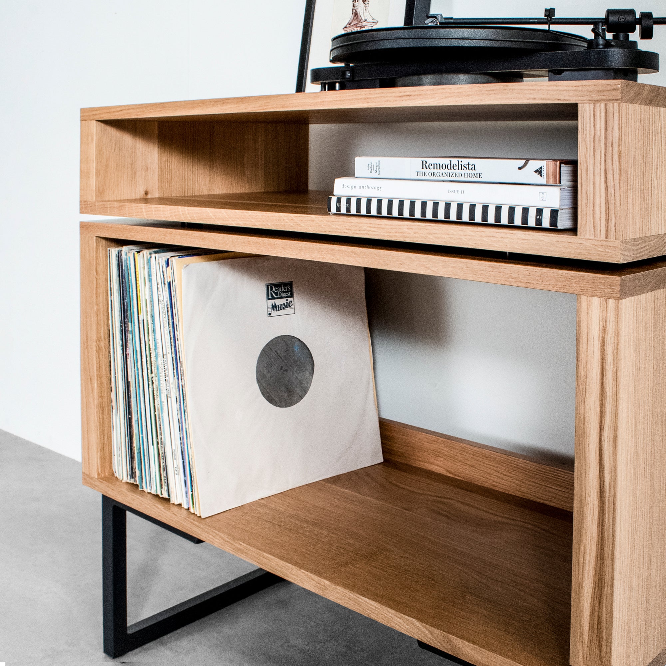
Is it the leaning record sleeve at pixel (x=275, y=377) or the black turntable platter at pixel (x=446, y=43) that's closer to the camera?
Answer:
Closer: the black turntable platter
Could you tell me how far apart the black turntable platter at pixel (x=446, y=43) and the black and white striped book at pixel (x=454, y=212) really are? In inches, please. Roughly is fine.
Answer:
The distance is about 8 inches.
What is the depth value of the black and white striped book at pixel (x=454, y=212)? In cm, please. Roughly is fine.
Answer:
Close to 127 centimetres.
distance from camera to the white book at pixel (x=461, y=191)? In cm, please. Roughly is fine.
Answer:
127 centimetres.
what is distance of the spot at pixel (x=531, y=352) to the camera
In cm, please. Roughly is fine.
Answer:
Approximately 179 centimetres.
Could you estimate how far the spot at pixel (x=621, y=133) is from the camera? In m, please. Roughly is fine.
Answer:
1.13 metres, roughly.
